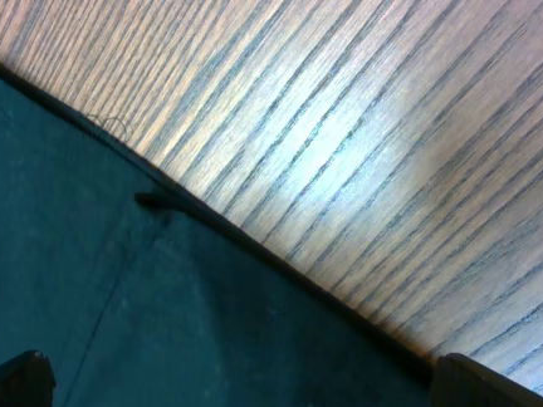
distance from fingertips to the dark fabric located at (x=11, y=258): 15.6 cm
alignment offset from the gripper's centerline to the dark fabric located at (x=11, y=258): left: 11.4 cm, down: 2.7 cm
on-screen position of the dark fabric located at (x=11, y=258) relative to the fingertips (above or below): above
